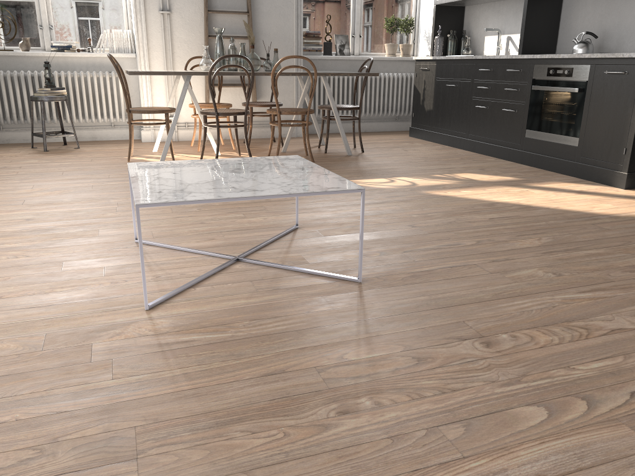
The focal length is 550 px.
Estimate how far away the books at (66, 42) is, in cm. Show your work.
Endpoints: (50, 43), (78, 42)
Real size ≈ 30.2 cm
Apparent size = sqrt((78 - 50)^2 + (43 - 42)^2) = 28 px
Distance from the camera = focal length * real size / apparent size = 550 * 30.2 / 28 = 593.2 cm
